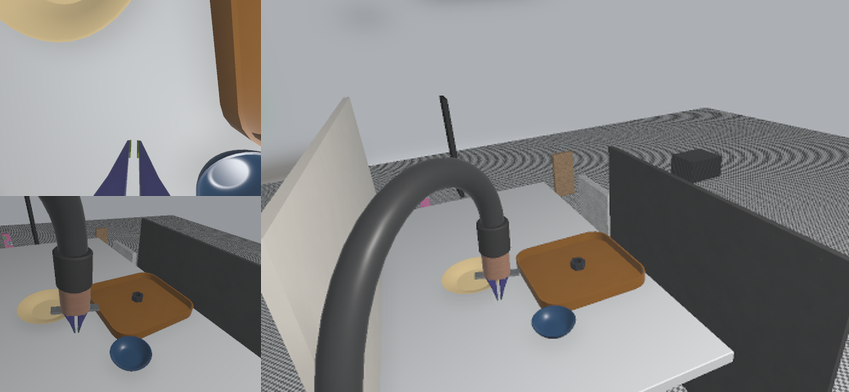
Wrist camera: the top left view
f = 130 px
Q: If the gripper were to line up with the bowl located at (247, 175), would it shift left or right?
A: right
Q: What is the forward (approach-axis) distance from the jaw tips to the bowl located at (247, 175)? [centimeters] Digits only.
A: 3.9
